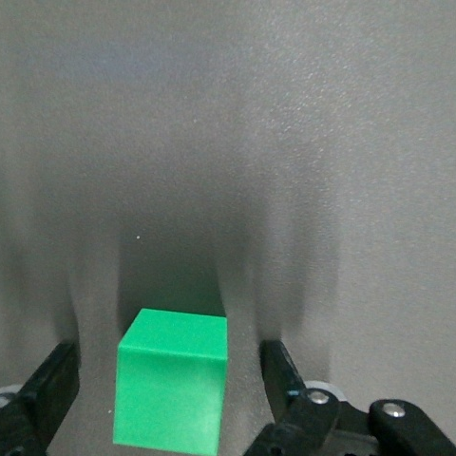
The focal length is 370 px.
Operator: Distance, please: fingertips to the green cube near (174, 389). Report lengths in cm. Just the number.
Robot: 4.9
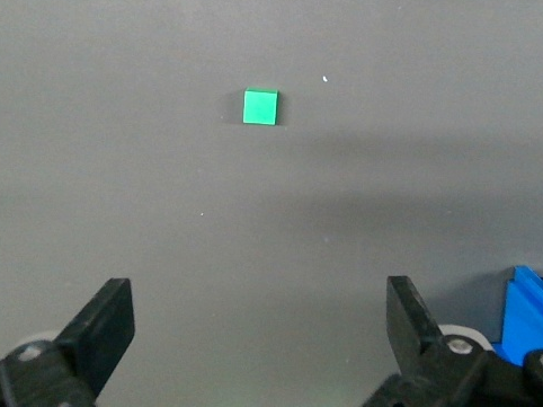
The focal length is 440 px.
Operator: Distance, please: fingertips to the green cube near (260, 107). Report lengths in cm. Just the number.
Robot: 34.1
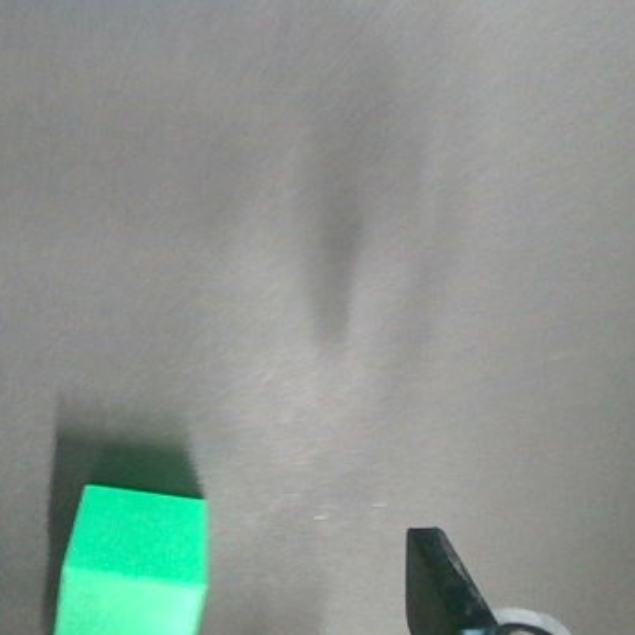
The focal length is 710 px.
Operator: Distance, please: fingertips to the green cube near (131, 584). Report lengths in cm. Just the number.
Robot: 1.8
